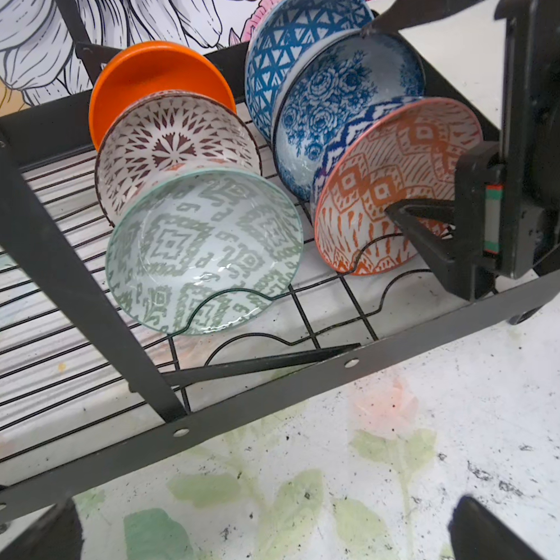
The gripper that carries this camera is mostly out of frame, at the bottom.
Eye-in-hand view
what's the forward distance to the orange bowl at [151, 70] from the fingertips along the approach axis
0.281 m.
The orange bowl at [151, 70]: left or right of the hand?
Left.
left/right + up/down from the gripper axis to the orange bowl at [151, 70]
0.086 m left, 0.109 m up.
